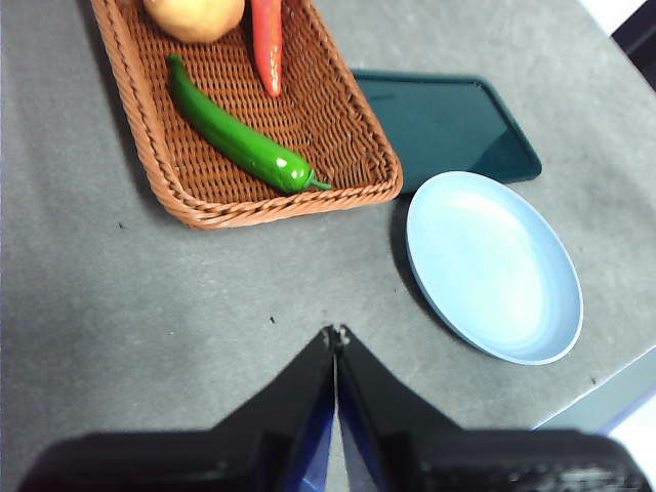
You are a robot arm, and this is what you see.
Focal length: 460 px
left/right distance from the fingertips to the pepper
Report lengths in m.
Answer:
Left 0.07 metres
Up or down, in the image from the gripper's camera, to point the fingers at the pepper?
Answer:
Up
What's the horizontal offset of the red carrot from the tool tip in this view, in m?
Answer:
Left 0.06 metres
Please find the distance between the brown basket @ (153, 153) and the gripper's fingertips. Report lengths in m.
Answer:
~0.21 metres
After going 0.1 metres forward, am I still short of the red carrot? (yes/no)
Answer:
Yes
The red carrot relative to the end effector axis, up/down, as seen from the wrist camera, in m?
Answer:
Up 0.10 metres
